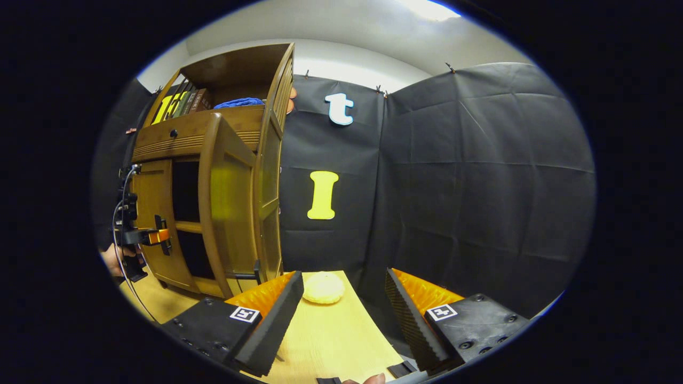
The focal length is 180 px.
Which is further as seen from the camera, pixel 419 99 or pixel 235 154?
pixel 419 99

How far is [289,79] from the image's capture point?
1.912 feet

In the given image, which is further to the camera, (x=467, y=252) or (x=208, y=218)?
(x=467, y=252)

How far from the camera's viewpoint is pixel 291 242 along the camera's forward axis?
3.184ft

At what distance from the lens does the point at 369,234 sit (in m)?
1.165

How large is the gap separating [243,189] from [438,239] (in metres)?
0.805

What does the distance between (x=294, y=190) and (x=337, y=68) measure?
115.9 centimetres

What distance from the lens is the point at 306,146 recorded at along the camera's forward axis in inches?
37.11

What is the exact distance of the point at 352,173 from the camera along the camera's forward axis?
1.068m

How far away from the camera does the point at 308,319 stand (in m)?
0.467

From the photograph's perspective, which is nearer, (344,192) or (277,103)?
(277,103)

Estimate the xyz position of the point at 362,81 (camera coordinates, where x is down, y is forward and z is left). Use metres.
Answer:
(-1.044, 1.086, -0.155)

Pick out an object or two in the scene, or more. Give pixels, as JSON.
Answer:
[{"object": "cabinet", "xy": [160, 138]}, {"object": "counter", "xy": [331, 336]}]

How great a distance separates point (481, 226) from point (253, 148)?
0.834 meters

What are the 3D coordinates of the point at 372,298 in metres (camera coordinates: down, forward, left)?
(0.860, 1.051, -0.222)

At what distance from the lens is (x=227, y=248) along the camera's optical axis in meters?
0.153

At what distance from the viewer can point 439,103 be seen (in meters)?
0.703

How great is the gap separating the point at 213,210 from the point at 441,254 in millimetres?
854
